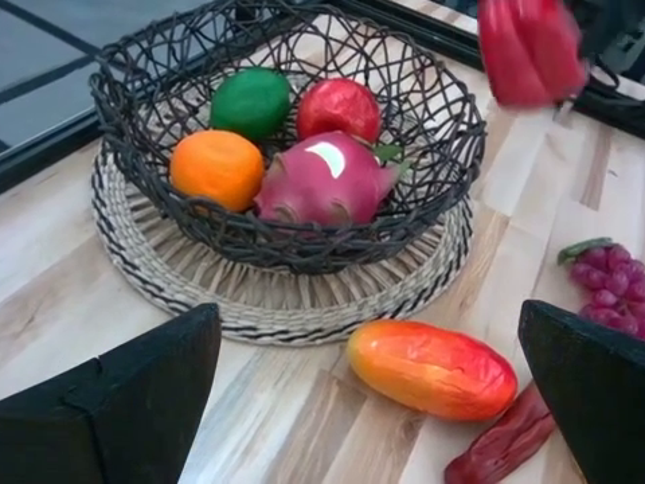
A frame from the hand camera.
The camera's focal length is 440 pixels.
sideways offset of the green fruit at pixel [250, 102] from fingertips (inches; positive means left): +3.5
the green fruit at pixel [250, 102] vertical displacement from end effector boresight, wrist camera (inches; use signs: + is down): -1.7
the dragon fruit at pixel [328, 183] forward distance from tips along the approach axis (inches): 8.3
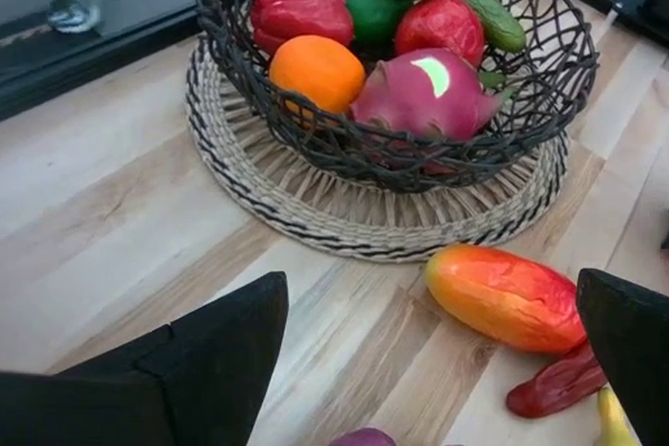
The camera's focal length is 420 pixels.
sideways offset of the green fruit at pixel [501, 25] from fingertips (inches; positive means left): -3.7
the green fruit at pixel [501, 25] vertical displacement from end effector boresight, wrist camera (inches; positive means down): -3.6
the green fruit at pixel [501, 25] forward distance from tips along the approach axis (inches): 13.9
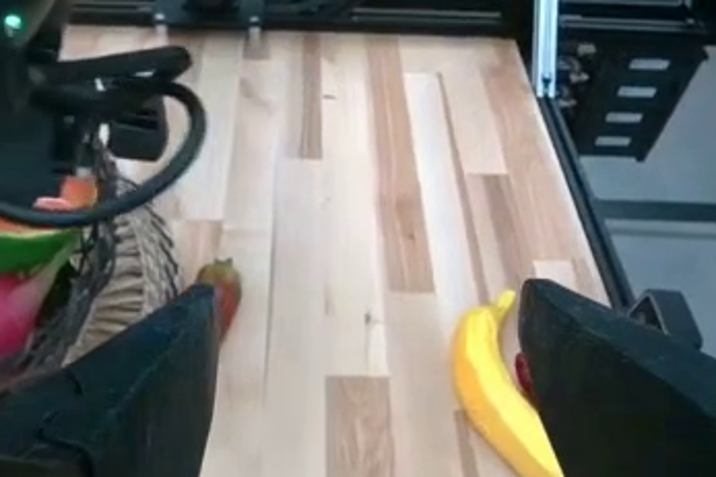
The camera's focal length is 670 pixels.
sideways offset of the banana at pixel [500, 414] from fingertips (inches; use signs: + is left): -4.5
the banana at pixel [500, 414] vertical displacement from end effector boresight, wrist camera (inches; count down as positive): +8.9
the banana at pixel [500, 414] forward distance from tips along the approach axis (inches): 10.4
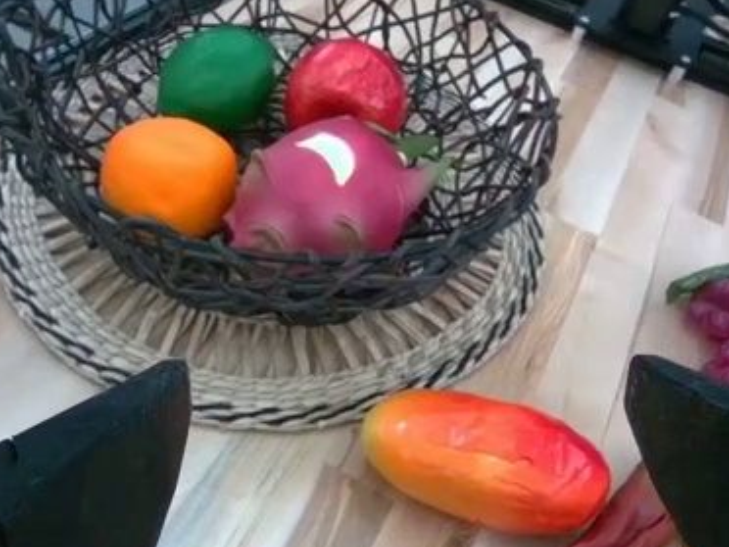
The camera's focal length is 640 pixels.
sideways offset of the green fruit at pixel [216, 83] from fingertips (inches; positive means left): +4.0
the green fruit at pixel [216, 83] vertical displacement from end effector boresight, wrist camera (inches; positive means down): -1.3
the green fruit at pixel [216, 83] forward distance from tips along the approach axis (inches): 13.4
